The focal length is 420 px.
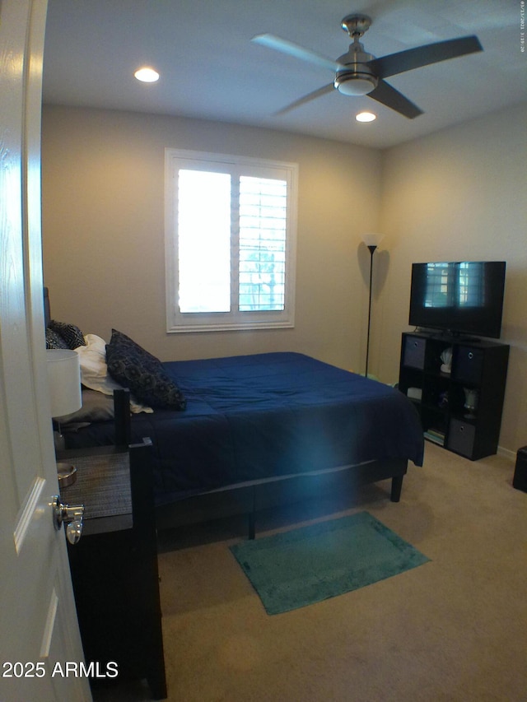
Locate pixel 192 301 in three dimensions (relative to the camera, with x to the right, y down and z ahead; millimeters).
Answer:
(-693, -481, 4102)

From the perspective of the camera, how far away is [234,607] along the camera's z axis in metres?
1.93

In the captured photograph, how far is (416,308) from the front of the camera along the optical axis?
4.08 m

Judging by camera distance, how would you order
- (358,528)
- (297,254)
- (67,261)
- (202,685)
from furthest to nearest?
1. (297,254)
2. (67,261)
3. (358,528)
4. (202,685)

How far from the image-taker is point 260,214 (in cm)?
423

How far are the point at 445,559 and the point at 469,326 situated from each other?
80.7 inches

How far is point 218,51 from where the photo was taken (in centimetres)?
262

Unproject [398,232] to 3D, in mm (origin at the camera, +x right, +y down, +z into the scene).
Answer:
(1477, -1293, 4598)

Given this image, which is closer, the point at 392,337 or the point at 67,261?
the point at 67,261

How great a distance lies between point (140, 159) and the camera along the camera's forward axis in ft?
12.3

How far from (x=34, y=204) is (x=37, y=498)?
1.82 ft

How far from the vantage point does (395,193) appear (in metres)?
4.61

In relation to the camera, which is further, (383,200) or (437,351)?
(383,200)

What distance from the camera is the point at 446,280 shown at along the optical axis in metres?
3.78

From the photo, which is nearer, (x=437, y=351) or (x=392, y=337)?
(x=437, y=351)

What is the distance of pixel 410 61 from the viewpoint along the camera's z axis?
2.10 m

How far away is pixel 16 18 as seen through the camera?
0.65 meters

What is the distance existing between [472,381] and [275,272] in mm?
2131

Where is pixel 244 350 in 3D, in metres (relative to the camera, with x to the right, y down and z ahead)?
(-0.20, -0.01, 4.40)

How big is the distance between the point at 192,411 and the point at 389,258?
129 inches

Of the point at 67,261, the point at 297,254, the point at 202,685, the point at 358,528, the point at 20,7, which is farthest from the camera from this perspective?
the point at 297,254

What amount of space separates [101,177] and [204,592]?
131 inches

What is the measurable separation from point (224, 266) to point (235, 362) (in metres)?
1.00
